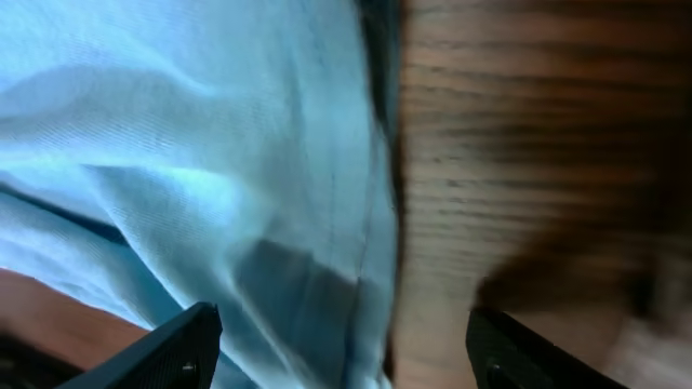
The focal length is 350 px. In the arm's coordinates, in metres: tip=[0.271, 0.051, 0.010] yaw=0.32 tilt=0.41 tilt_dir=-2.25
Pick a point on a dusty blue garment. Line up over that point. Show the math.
Dusty blue garment: pixel (196, 189)
Where the gripper would land: (357, 286)
Gap right in the picture ≈ -0.052 m
Gap up in the picture ≈ 0.022 m
Picture right, in the arm's axes = (cos(yaw), sin(yaw)) = (cos(0.32), sin(0.32)) = (0.949, 0.315)
Picture up, in the arm's axes = (-sin(yaw), cos(yaw)) = (-0.315, 0.949)
Move = gap right × picture right + gap up × picture up = -0.052 × (0.949, 0.315) + 0.022 × (-0.315, 0.949) = (-0.056, 0.004) m
New position = tip + move = (0.271, 0.051) + (-0.056, 0.004) = (0.215, 0.055) m
Length of the move = √((-0.056)² + 0.004²) = 0.056 m
Lined up before moving (within 0.02 m)? 0.056 ≥ 0.02, so no
